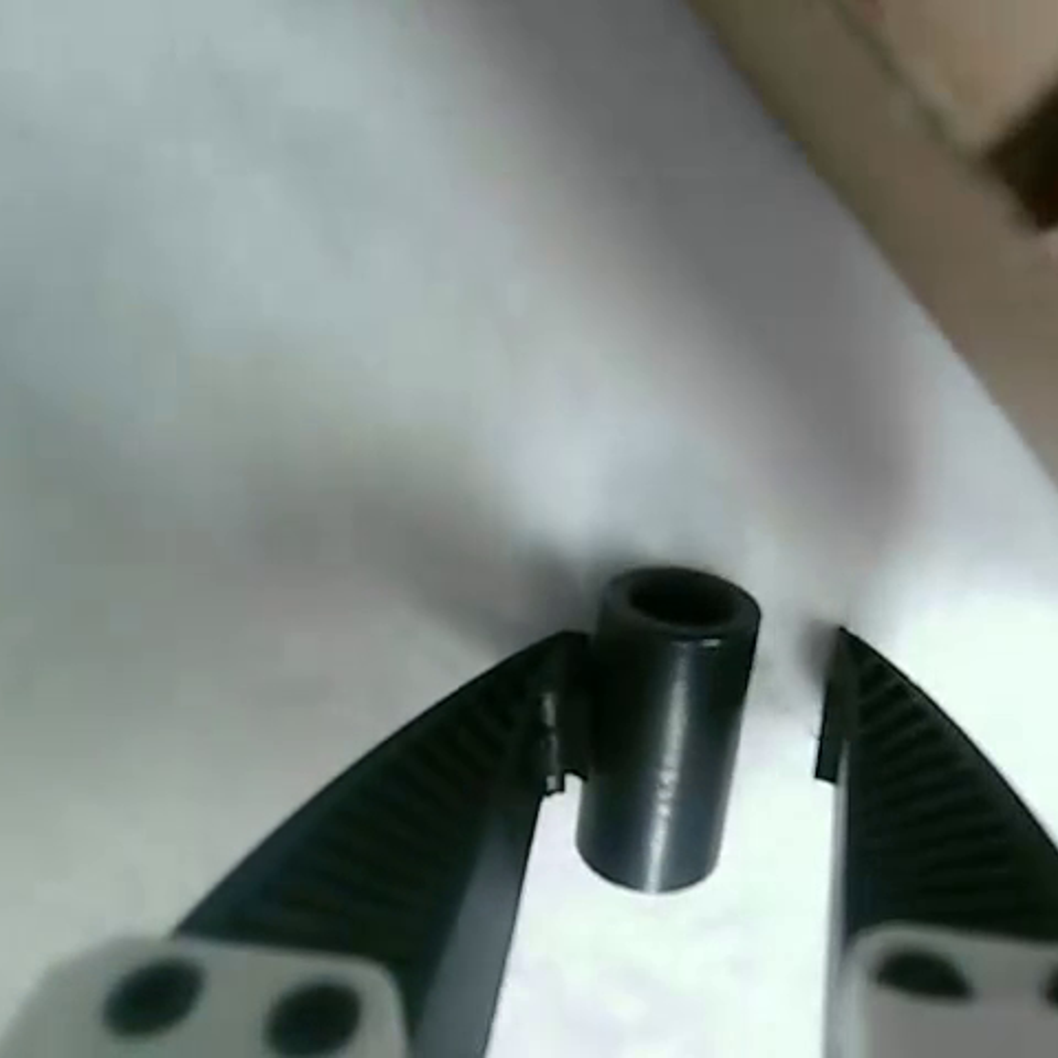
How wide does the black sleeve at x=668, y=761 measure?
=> About 19 mm.
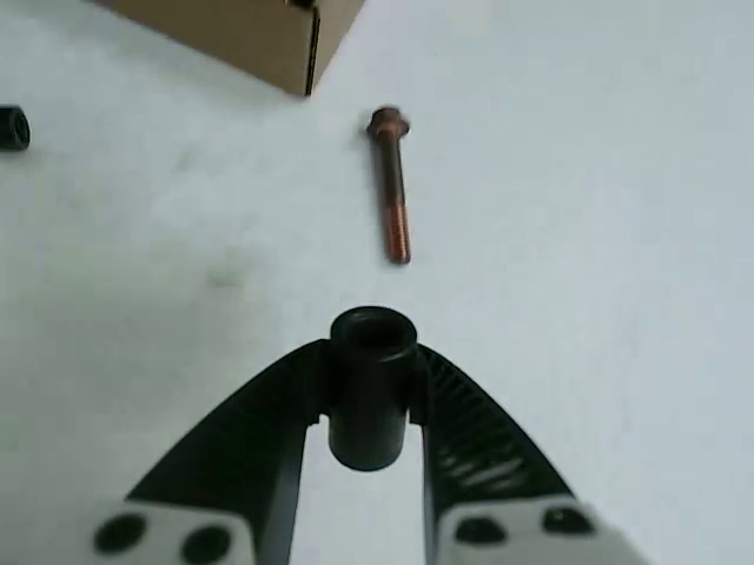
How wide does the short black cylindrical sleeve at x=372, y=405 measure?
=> About 22 mm.
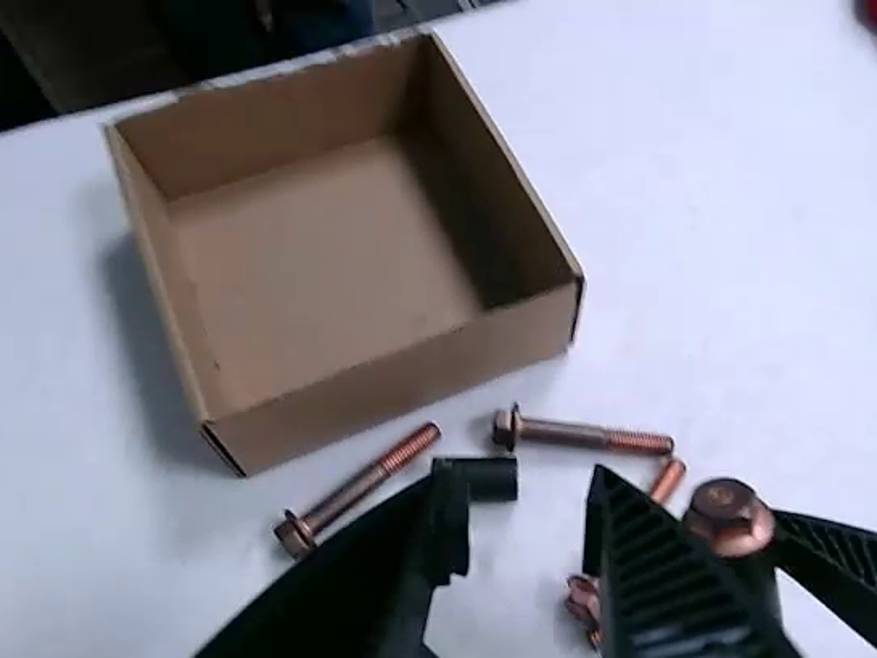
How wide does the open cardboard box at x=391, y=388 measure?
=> About 164 mm.
